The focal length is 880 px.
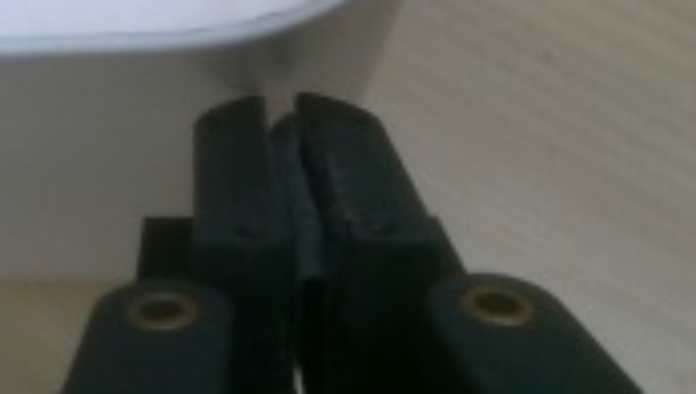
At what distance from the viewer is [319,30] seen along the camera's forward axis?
0.302 feet

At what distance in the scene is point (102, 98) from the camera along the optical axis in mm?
100

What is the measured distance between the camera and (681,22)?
0.265 meters

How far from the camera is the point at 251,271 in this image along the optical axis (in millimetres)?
77

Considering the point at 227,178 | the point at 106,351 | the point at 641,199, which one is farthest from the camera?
the point at 641,199

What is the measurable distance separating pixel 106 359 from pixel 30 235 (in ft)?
0.393

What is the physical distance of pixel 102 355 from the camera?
0.212 feet

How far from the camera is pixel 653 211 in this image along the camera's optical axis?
0.248 metres

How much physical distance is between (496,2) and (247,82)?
17.5 centimetres

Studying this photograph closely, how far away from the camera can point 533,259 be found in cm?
23.9

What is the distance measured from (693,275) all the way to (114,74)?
19.1 centimetres

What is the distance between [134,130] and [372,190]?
0.044m

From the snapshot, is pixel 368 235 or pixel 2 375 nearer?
pixel 368 235

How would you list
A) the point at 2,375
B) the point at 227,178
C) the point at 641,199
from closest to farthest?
the point at 227,178 → the point at 2,375 → the point at 641,199

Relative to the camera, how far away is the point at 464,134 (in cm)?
24.7

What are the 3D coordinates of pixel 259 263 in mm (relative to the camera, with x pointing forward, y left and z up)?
(77, 8, -6)

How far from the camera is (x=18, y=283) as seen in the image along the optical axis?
22.1 centimetres

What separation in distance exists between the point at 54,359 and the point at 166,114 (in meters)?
0.129

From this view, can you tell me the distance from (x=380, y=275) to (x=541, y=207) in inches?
6.74

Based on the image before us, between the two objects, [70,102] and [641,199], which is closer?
[70,102]

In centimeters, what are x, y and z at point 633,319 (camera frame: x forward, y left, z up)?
(23.8, -7.0, -3.0)

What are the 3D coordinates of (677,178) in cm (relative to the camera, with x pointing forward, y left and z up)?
(25.1, -8.6, 0.6)

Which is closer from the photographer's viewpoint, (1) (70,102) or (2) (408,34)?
(1) (70,102)
